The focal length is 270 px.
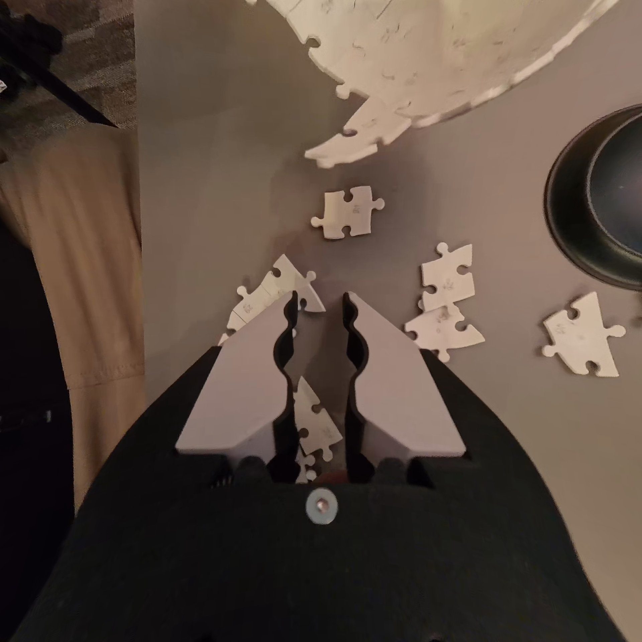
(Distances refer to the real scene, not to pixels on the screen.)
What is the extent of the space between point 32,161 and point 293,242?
22.6 cm

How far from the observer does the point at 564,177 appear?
13.1 centimetres

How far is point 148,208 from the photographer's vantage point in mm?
180

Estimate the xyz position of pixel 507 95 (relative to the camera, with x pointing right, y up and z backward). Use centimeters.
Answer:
(9.9, 11.9, -14.2)

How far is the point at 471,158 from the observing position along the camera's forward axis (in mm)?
144

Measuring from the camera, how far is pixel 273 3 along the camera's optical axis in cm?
10.3

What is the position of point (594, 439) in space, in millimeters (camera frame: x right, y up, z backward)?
(129, -56, -128)

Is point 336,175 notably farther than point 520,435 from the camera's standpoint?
Yes

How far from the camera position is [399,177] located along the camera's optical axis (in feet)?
0.496

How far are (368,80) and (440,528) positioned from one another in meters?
0.143

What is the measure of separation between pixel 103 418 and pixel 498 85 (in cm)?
25.6

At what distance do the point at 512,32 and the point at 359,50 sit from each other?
55 millimetres

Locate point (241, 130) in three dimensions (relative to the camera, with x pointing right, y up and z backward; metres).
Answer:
(-0.050, 0.121, -0.170)

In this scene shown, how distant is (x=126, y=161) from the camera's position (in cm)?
20.5

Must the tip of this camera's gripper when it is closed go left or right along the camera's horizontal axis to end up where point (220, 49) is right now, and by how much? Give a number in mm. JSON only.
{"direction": "left", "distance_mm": 66}

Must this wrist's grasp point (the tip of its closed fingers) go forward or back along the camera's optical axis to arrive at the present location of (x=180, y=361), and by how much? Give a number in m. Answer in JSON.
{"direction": "forward", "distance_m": 0.019}

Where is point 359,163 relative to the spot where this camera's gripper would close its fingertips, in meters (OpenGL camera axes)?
(0.022, 0.077, -0.003)

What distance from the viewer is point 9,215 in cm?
20.0

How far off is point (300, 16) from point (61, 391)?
0.252 metres

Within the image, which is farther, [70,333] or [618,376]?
[70,333]

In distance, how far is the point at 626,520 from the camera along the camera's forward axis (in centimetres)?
12.4

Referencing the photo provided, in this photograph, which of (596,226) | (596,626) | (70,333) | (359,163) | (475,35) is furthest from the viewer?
(70,333)

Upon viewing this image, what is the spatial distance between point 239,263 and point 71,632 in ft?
0.500

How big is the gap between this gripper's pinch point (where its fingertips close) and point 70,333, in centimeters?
18.2

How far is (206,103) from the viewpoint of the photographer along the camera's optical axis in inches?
6.93

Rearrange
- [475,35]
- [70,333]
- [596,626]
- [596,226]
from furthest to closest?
[70,333] → [596,226] → [475,35] → [596,626]

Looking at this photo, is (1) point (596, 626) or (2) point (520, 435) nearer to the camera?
(1) point (596, 626)
